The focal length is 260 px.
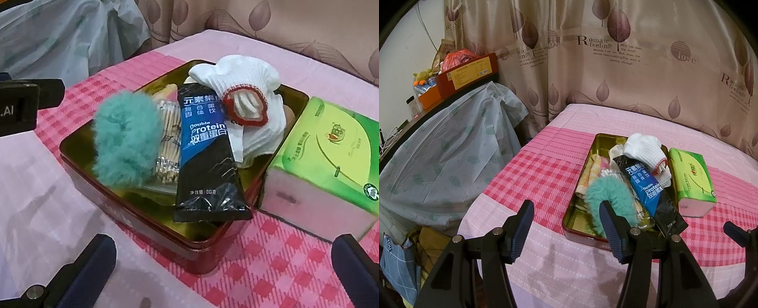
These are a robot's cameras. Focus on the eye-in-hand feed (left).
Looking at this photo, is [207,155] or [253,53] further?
[253,53]

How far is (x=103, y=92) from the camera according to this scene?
39.2cm

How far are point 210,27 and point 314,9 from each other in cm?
30.0

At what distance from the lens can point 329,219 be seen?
178mm

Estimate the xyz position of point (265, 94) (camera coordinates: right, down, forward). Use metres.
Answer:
(0.067, -0.054, 0.221)

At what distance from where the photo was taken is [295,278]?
17.4 cm

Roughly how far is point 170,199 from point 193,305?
0.084 meters

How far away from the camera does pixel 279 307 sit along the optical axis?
0.158 metres

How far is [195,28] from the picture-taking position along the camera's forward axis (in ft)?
2.034

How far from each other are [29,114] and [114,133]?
0.387 feet

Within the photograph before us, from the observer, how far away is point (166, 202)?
204mm

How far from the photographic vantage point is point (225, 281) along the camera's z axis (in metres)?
0.178

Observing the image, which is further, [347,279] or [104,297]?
[104,297]

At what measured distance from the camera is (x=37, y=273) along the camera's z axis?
18.3 cm

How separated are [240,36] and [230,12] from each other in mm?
70

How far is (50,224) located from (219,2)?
2.015ft

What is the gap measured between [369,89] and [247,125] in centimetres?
34.4

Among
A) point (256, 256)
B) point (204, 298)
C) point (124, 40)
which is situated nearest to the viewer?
point (204, 298)

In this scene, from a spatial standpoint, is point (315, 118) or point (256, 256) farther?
point (315, 118)

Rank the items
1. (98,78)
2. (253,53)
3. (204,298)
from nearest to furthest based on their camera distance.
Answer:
(204,298) < (98,78) < (253,53)

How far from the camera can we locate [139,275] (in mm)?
186

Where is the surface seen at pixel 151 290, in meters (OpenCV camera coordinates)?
(-0.031, 0.103, 0.176)

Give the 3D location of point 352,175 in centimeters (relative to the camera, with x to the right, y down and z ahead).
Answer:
(12.3, 1.6, 16.8)
